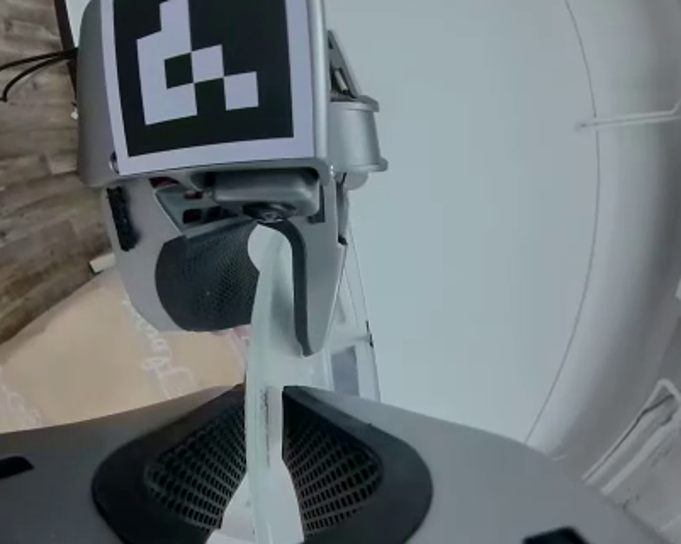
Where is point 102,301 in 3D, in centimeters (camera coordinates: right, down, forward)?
(-22.6, 3.3, 18.1)

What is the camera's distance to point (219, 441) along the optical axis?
6.0 centimetres

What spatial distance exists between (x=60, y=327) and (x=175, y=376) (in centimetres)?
16.4

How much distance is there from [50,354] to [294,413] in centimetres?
21.7

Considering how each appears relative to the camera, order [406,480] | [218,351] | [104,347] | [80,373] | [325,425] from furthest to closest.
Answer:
1. [218,351]
2. [104,347]
3. [80,373]
4. [325,425]
5. [406,480]

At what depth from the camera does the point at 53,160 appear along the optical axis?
544 mm

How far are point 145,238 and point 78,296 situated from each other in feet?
0.62

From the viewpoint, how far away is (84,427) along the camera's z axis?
1.47 inches

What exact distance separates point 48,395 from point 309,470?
0.721 feet

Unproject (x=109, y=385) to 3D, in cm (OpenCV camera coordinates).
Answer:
(-21.2, 11.5, 17.1)

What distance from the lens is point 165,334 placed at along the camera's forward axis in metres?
0.27

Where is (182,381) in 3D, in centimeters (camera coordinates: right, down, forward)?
(-19.8, 14.8, 28.0)

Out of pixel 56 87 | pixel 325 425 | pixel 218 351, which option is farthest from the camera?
pixel 56 87

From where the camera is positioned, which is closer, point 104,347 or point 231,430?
point 231,430

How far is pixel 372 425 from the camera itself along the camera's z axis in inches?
2.45

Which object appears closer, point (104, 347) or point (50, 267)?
point (104, 347)

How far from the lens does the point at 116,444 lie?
0.04 metres

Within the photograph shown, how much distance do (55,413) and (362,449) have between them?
0.799 ft

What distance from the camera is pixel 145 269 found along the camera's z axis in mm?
83

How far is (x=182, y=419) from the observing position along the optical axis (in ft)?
0.17

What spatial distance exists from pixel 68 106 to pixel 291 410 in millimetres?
1455

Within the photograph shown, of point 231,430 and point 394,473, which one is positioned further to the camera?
point 231,430

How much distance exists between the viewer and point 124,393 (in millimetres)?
187
